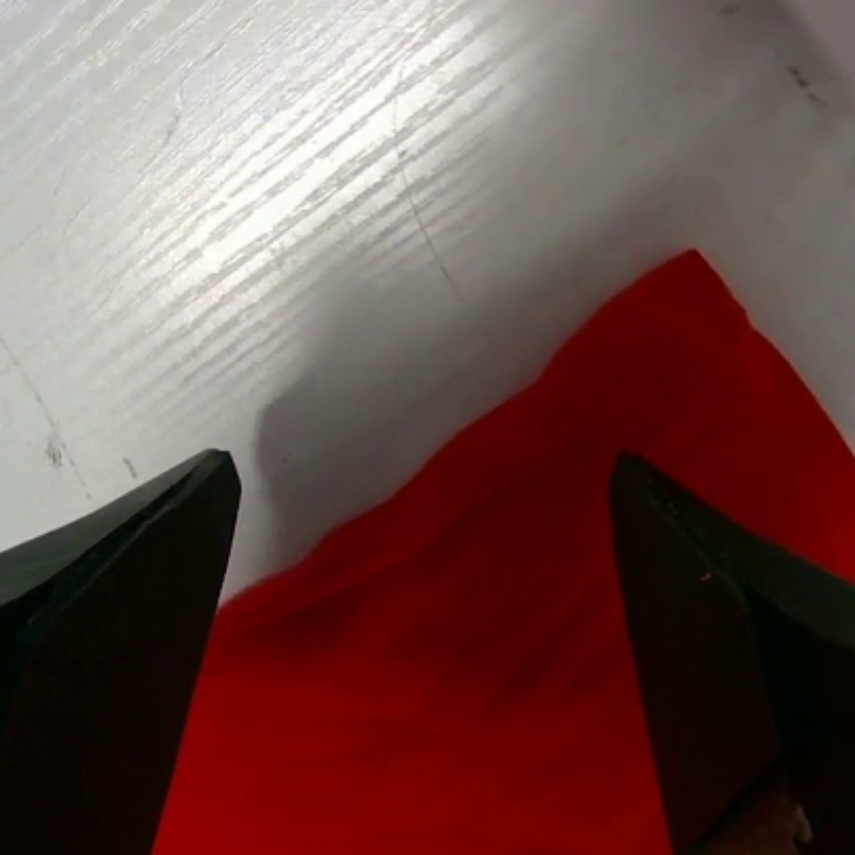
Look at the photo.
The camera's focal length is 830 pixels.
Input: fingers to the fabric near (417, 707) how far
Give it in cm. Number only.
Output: 5.7
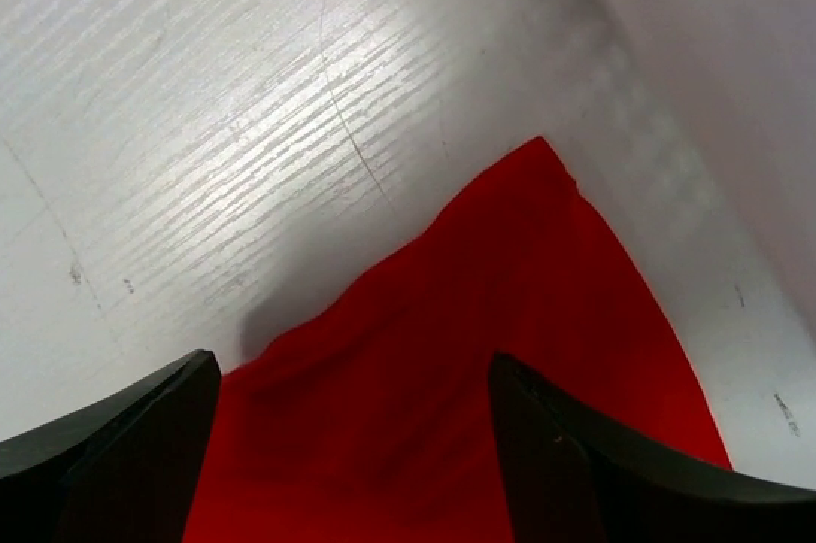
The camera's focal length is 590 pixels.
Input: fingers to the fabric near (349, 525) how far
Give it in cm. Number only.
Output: 5.9
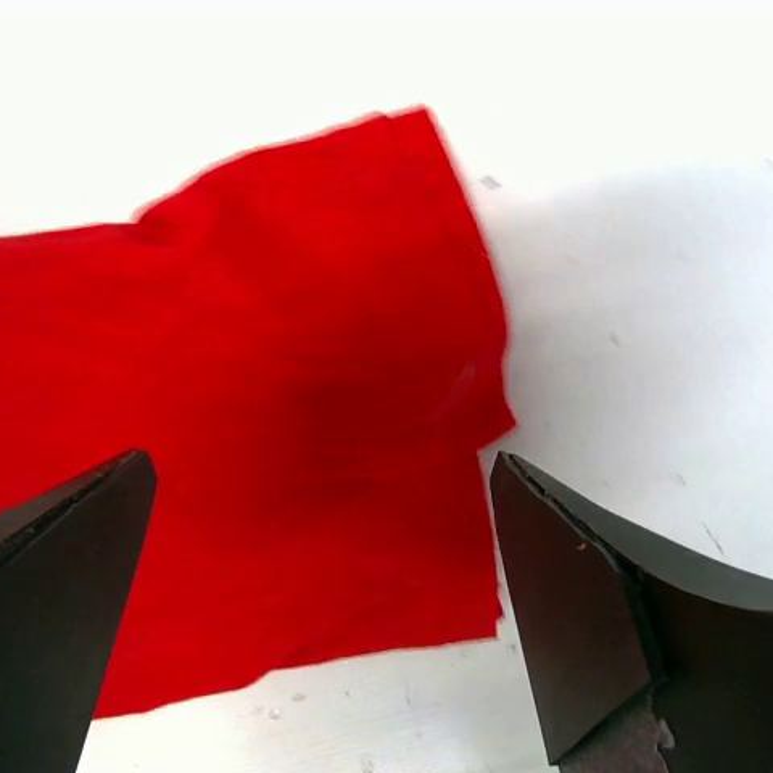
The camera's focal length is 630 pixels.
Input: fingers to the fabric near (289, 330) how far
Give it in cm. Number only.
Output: 9.3
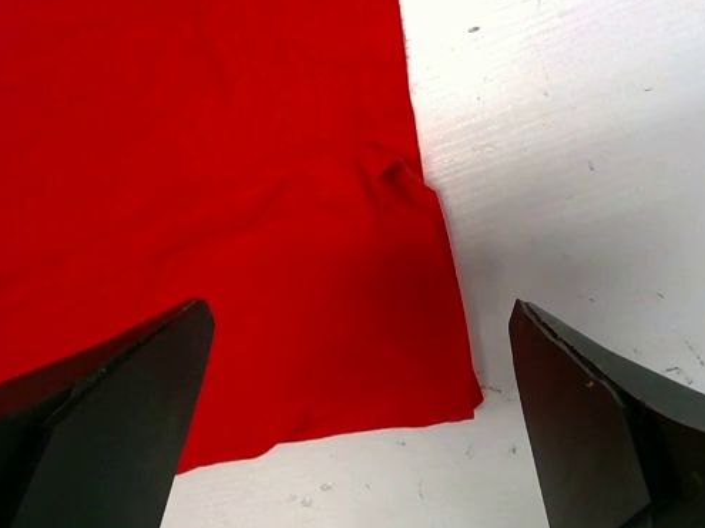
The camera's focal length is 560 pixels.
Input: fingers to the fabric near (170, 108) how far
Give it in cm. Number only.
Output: 15.2
